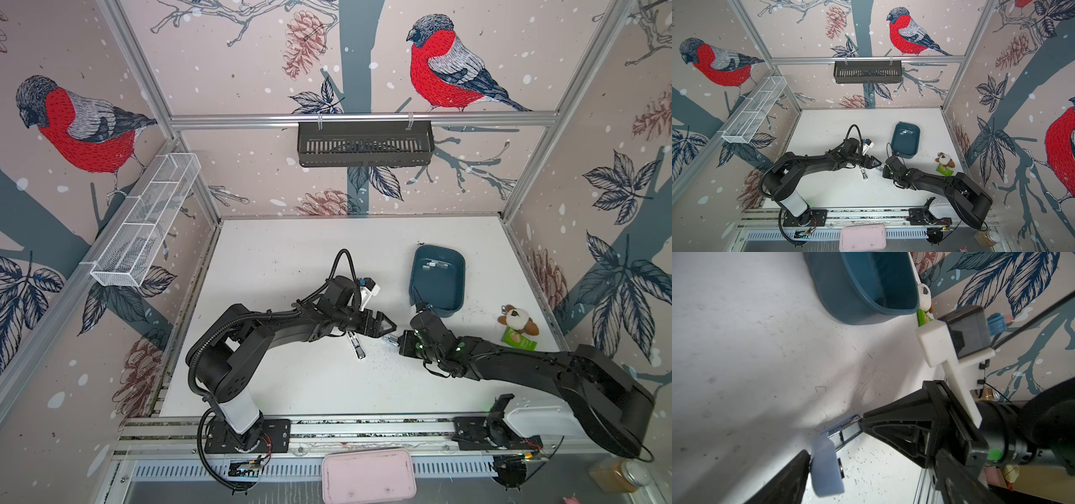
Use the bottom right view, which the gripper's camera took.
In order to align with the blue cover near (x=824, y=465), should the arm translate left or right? Left.
